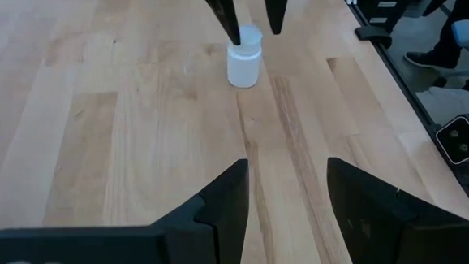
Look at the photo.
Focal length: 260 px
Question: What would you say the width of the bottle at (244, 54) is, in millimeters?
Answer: 40 mm.

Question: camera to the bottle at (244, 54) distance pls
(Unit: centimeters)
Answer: 29.8 cm.

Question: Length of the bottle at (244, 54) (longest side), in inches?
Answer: 3.0 in.

